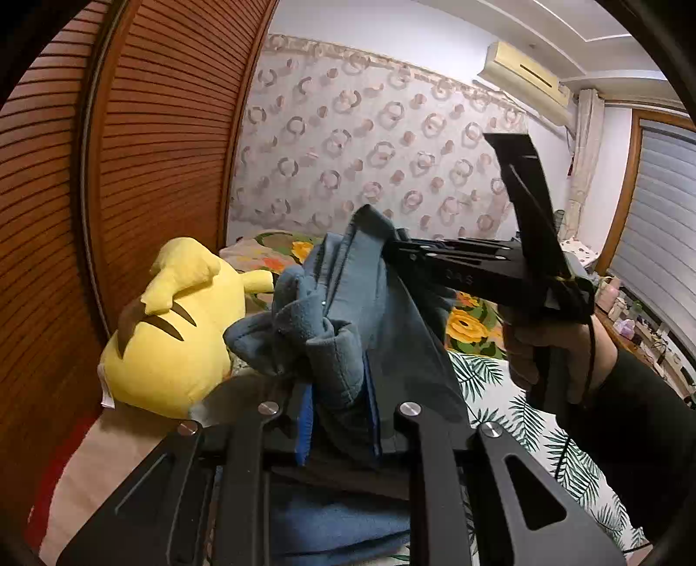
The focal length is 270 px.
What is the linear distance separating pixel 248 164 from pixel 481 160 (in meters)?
1.697

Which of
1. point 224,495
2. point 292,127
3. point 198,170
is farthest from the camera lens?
point 292,127

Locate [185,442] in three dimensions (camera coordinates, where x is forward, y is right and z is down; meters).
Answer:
(0.058, -0.044, 0.042)

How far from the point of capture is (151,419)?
350 mm

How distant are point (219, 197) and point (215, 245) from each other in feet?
0.691

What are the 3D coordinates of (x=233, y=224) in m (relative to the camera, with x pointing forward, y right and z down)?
(1.939, -0.848, -0.537)

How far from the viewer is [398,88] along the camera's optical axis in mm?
1415

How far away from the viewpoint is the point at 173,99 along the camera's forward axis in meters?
0.429

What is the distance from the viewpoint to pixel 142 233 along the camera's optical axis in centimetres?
50.8

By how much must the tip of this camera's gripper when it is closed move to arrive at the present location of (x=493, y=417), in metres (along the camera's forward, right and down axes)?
(0.145, 0.192, 0.123)

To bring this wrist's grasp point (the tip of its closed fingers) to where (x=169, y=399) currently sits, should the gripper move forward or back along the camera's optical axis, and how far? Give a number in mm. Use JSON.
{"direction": "forward", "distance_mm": 173}

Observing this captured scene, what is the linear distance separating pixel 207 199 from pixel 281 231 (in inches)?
18.69

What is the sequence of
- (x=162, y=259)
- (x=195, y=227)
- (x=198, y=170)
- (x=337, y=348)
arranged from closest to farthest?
(x=337, y=348) → (x=162, y=259) → (x=198, y=170) → (x=195, y=227)

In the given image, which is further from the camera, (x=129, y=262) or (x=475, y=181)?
(x=475, y=181)

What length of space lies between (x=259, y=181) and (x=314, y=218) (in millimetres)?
493

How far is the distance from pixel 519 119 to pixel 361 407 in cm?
231.0

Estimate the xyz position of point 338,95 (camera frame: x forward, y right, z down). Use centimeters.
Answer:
(145.9, -2.6, -133.1)

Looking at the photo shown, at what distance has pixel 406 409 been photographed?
7.5 cm

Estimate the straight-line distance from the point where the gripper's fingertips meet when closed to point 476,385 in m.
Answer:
0.282

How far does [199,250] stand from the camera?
45.6 cm

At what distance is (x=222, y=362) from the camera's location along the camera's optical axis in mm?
419

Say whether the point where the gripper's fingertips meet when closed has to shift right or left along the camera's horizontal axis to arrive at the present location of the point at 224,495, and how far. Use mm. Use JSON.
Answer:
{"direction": "left", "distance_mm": 26}

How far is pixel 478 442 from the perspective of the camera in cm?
6.1

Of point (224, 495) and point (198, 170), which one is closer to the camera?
point (224, 495)

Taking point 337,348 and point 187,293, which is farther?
point 187,293

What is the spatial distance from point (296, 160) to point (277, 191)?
26.4 cm

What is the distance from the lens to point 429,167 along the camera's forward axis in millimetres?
1686
